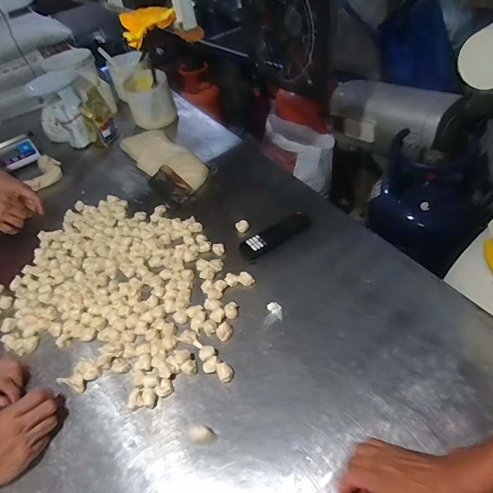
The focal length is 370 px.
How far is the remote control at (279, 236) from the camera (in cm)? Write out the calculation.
Edge pixels: (241, 254), (309, 217)
Actual size across the line of sight ≈ 17.0 cm
Size in the image = √((309 − 241)² + (254 − 217)²) = 77 px
Distance = focal length × actual size / size in the image = 370 × 17.0 / 77 = 81.7 cm
